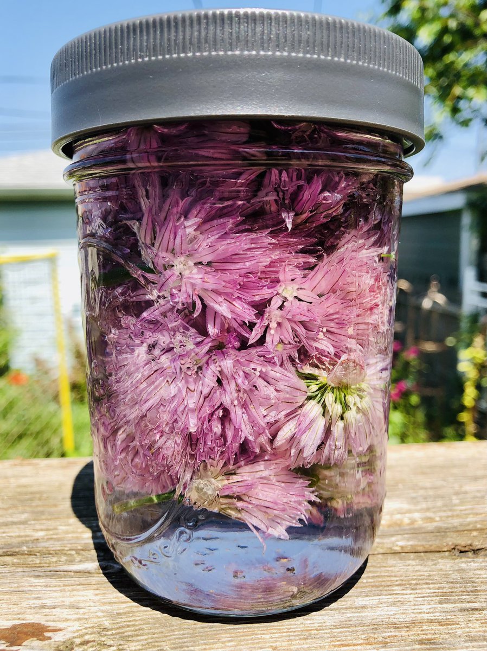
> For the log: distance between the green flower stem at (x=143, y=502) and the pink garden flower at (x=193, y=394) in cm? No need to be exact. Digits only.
3
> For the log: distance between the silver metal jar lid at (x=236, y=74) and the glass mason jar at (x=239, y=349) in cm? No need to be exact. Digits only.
5
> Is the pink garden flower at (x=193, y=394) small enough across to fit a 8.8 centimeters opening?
yes
